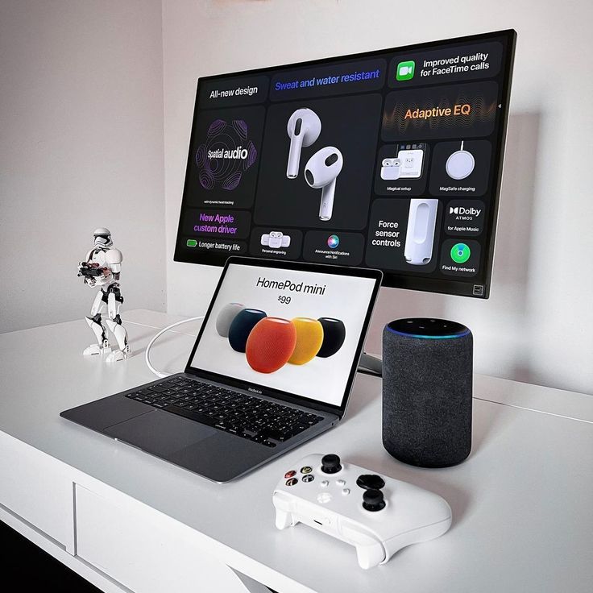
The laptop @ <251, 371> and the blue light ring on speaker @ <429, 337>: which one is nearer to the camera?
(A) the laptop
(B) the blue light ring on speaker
B
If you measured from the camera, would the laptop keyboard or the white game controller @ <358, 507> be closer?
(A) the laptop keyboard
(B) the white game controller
B
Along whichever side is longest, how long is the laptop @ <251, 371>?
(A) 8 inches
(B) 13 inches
B
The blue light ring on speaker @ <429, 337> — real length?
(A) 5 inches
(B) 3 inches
B
